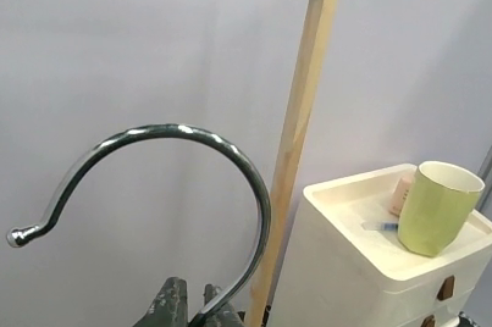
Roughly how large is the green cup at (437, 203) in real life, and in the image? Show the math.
Physical span ≈ 12.8 cm
Edge pixels: (413, 252), (457, 166)
Apparent span = √((457 − 413)² + (252 − 166)²) = 97 px
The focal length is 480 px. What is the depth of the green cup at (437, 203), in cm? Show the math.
Distance = focal length × physical span ÷ apparent span = 480 × 12.8 ÷ 97 = 63.3 cm
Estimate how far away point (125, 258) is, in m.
0.699
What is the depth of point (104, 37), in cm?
51.2
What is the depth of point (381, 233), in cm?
68.2
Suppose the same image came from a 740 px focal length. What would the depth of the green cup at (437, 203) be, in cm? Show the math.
Distance = focal length × physical span ÷ apparent span = 740 × 12.8 ÷ 97 = 97.6 cm
